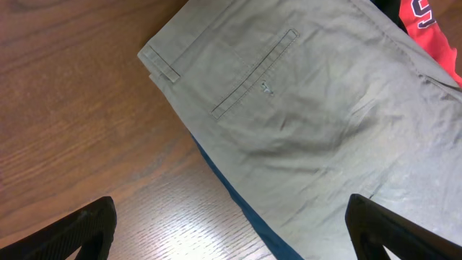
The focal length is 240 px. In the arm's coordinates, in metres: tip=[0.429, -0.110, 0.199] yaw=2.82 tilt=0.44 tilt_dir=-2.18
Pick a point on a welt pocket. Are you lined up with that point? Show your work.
Welt pocket: pixel (270, 60)
Where the gripper would land: (209, 157)
Offset right in the picture ≈ 0.070 m
Offset up in the picture ≈ 0.114 m
Picture right, in the arm's axes = (cos(yaw), sin(yaw)) = (cos(2.82), sin(2.82)) = (-0.949, 0.316)
Picture up, in the arm's axes = (-sin(yaw), cos(yaw)) = (-0.316, -0.949)
Move = offset right × picture right + offset up × picture up = 0.070 × (-0.949, 0.316) + 0.114 × (-0.316, -0.949) = (-0.102, -0.086) m
New position = tip + move = (0.429, -0.110) + (-0.102, -0.086) = (0.327, -0.196) m
Distance to move = √((-0.102)² + (-0.086)²) = 0.133 m
Lined up (within 0.02 m)? 0.133 ≥ 0.02, so no
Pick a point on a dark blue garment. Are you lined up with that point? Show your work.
Dark blue garment: pixel (278, 249)
Where the gripper would land: (209, 157)
Offset right in the picture ≈ 0.093 m
Offset up in the picture ≈ -0.126 m
Picture right, in the arm's axes = (cos(yaw), sin(yaw)) = (cos(2.82), sin(2.82)) = (-0.949, 0.316)
Picture up, in the arm's axes = (-sin(yaw), cos(yaw)) = (-0.316, -0.949)
Move = offset right × picture right + offset up × picture up = 0.093 × (-0.949, 0.316) + (-0.126) × (-0.316, -0.949) = (-0.048, 0.149) m
New position = tip + move = (0.429, -0.110) + (-0.048, 0.149) = (0.381, 0.039) m
Distance to move = √((-0.048)² + 0.149²) = 0.157 m
Lined up (within 0.02 m)? 0.157 ≥ 0.02, so no
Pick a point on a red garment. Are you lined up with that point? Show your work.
Red garment: pixel (416, 14)
Where the gripper would land: (209, 157)
Offset right in the picture ≈ 0.282 m
Offset up in the picture ≈ 0.192 m
Picture right, in the arm's axes = (cos(yaw), sin(yaw)) = (cos(2.82), sin(2.82)) = (-0.949, 0.316)
Picture up, in the arm's axes = (-sin(yaw), cos(yaw)) = (-0.316, -0.949)
Move = offset right × picture right + offset up × picture up = 0.282 × (-0.949, 0.316) + 0.192 × (-0.316, -0.949) = (-0.328, -0.093) m
New position = tip + move = (0.429, -0.110) + (-0.328, -0.093) = (0.101, -0.203) m
Distance to move = √((-0.328)² + (-0.093)²) = 0.341 m
Lined up (within 0.02 m)? 0.341 ≥ 0.02, so no
